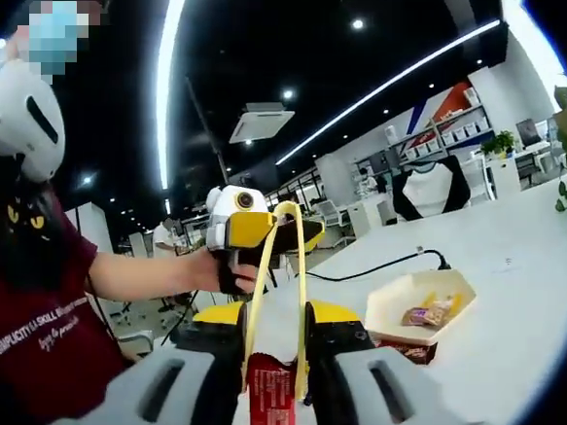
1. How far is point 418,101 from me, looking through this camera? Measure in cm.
366.5 cm
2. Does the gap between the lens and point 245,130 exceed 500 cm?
no
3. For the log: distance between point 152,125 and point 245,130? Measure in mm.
1534 mm
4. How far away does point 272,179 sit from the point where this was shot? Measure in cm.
204.9 cm
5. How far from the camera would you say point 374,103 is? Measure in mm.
3893 mm
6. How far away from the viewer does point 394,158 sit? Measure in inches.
138.8 in
